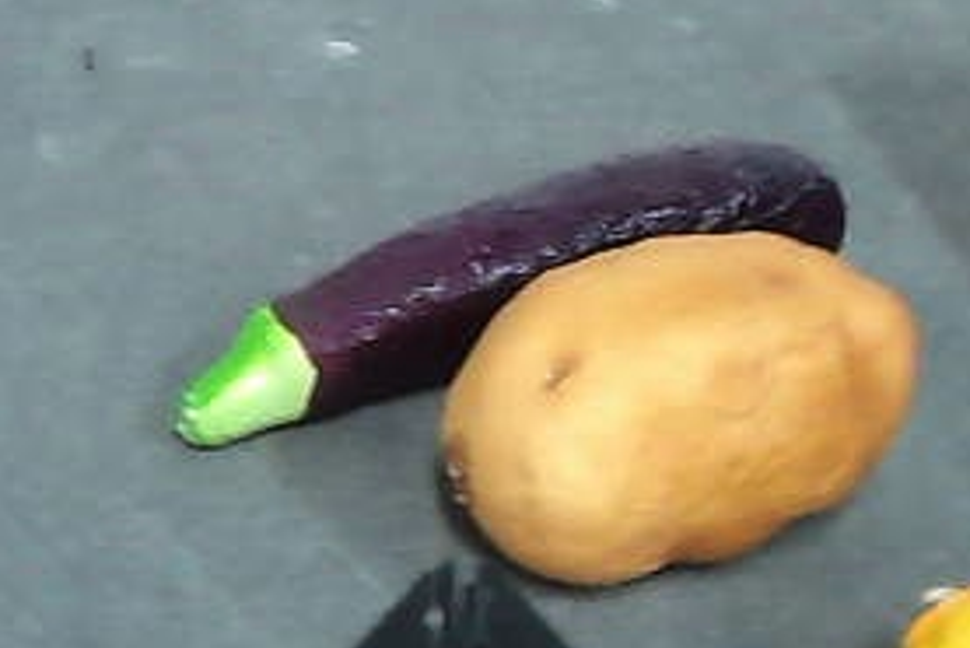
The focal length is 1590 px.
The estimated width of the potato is 61 millimeters.
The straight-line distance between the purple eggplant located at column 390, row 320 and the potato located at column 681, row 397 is 77 millimeters.
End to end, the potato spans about 91 millimeters.
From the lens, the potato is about 278 millimeters away.
